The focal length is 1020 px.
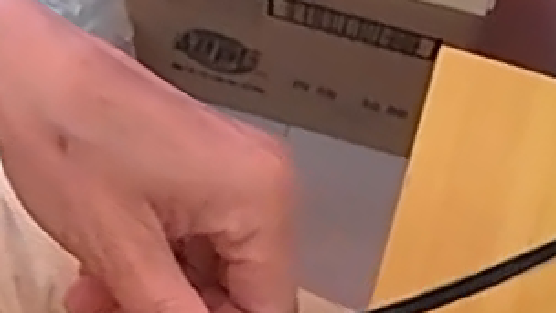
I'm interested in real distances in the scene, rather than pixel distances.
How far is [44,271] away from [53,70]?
0.681 feet

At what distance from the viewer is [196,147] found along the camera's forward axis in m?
0.271

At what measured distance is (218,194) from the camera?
268 millimetres

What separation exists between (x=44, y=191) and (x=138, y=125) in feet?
0.098

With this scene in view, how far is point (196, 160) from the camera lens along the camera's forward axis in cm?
27.0

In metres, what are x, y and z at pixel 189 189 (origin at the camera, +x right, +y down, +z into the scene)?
(-0.023, 0.009, 0.268)

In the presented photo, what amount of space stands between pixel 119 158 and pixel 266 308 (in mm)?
58

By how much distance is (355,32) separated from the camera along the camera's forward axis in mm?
784

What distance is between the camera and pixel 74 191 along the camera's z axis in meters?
0.266

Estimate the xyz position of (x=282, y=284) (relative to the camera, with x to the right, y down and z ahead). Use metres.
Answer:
(0.001, 0.035, 0.278)

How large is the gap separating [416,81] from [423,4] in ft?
0.525

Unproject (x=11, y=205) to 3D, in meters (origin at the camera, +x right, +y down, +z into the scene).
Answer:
(-0.118, 0.022, 0.451)

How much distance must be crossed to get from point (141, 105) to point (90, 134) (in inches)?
0.66

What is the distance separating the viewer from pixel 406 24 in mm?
751

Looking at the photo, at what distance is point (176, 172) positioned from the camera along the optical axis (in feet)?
0.879

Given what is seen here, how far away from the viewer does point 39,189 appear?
0.269 meters

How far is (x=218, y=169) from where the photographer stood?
0.270 m
